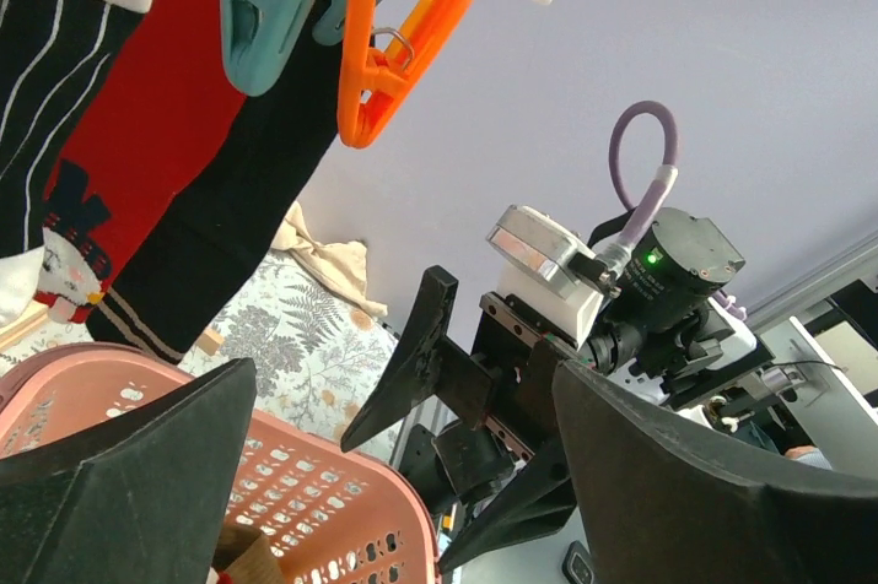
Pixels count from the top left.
Query: Taking image rows numbered from the top, is the row of the red sock at (147, 138) minus the row of the black sock at (202, 252) negative or positive?
Result: Negative
Query: Which of the black sock at (202, 252) or the red sock at (147, 138) sits with a smaller gap to the image's lower border?
Result: The black sock
Query: When the gripper slides sideways to push the red sock at (147, 138), which side of the gripper trails, left or right, from the camera's view?
Result: Right
Query: Taking rightward in the camera view as positive, is the sideways position of the black sock at (202, 252) minus that of the gripper positive or negative?
Result: Negative
